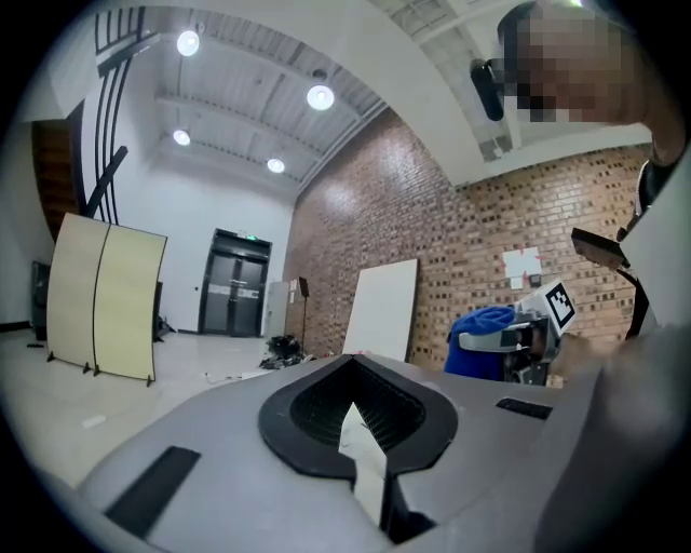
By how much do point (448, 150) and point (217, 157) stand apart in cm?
712.4

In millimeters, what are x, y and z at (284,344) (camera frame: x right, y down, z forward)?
(-1529, 1605, 3485)

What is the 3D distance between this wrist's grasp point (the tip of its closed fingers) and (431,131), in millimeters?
1600

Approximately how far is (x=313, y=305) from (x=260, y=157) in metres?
5.694

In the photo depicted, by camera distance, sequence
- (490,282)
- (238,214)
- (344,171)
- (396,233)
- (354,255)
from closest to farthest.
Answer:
1. (490,282)
2. (396,233)
3. (354,255)
4. (344,171)
5. (238,214)

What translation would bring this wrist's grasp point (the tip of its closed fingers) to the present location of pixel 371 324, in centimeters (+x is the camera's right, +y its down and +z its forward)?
(24.7, 53.6, 177.5)

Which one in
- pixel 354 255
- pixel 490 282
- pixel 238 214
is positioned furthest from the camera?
pixel 238 214

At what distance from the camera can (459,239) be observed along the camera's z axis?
4.672 feet

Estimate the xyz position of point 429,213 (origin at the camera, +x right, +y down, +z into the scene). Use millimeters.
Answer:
(911, -715, 1728)

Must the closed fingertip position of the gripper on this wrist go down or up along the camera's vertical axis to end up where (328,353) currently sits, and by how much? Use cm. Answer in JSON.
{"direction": "down", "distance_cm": 132.3}

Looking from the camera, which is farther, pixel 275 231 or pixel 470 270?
pixel 275 231

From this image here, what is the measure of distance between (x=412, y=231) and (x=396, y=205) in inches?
20.68

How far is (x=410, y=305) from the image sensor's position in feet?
5.230

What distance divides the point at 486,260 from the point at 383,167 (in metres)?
2.212

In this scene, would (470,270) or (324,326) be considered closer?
(470,270)

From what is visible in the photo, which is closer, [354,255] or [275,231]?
[354,255]

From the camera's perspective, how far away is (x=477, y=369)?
0.535 feet

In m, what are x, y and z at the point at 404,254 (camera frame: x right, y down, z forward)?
(0.648, -0.248, 1.911)

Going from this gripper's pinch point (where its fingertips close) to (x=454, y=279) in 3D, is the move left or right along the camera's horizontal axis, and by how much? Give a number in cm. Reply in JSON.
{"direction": "right", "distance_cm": 97.6}

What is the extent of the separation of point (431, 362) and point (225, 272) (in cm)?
570.0

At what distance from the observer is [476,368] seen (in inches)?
6.46

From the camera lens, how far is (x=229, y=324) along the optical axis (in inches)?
171.36

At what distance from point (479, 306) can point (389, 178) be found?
217.8 centimetres

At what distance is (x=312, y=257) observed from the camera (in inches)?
150.82

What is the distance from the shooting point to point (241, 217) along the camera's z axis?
478.0cm

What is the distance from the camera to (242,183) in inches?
188.26

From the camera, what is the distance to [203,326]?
379.9cm
